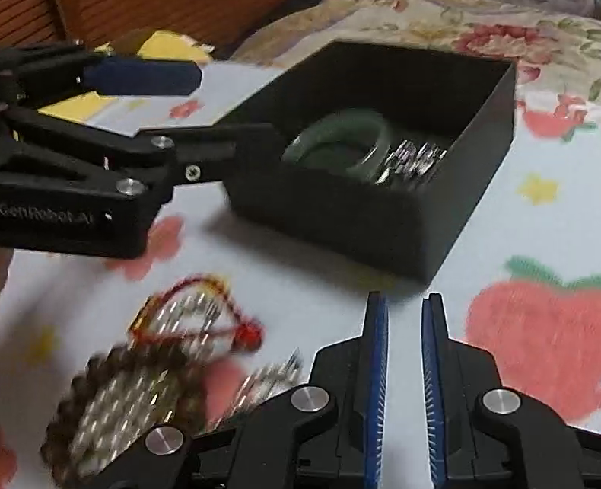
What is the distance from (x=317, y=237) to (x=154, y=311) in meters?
0.094

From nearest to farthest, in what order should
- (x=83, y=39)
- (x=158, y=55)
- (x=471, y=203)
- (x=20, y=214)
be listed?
(x=20, y=214)
(x=471, y=203)
(x=158, y=55)
(x=83, y=39)

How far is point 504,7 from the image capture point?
1145 millimetres

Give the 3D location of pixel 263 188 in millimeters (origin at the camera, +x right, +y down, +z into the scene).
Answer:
(-19, -27, 233)

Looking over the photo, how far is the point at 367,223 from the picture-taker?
0.654ft

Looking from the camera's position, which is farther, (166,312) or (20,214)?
(166,312)

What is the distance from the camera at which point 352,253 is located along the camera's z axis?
0.740 ft

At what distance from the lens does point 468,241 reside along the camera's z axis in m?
0.221

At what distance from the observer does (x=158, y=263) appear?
0.266m

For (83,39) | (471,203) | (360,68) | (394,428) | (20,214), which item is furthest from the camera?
(83,39)

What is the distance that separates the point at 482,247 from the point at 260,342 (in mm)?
115

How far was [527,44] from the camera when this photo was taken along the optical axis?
975 millimetres

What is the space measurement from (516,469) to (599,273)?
0.519 feet

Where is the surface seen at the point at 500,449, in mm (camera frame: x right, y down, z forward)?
(33, 37, 72)

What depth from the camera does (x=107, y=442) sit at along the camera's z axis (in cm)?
18.4

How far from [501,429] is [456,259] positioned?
0.150m

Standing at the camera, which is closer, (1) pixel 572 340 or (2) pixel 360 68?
(1) pixel 572 340

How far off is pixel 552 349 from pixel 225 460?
0.147 meters

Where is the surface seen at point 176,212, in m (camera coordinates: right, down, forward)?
(-0.081, -0.019, 0.296)

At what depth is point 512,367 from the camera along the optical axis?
168 millimetres

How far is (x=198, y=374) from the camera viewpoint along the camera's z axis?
19.3cm
